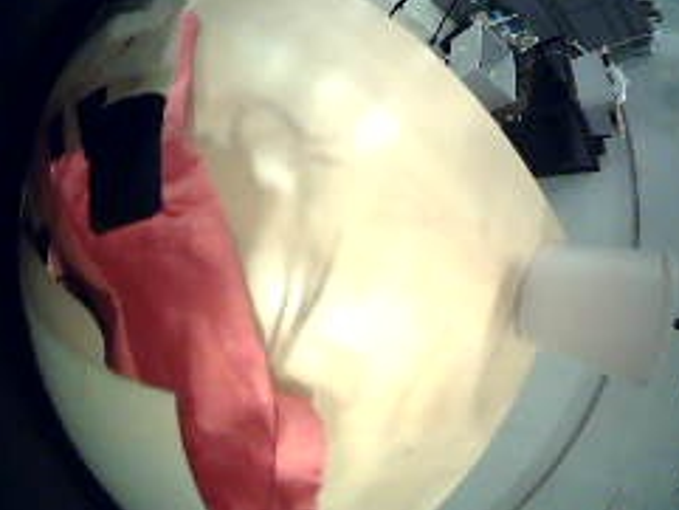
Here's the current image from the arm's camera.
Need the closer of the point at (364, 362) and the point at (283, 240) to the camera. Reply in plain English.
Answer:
Of the point at (364, 362) and the point at (283, 240), the one in front from the camera's view is the point at (283, 240).
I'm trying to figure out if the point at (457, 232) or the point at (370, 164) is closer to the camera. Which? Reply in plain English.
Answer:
In this photo, of the point at (457, 232) and the point at (370, 164), the one closer to the camera is the point at (370, 164).
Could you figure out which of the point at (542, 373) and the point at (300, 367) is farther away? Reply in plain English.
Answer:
Of the point at (542, 373) and the point at (300, 367), the one sitting further away is the point at (542, 373).
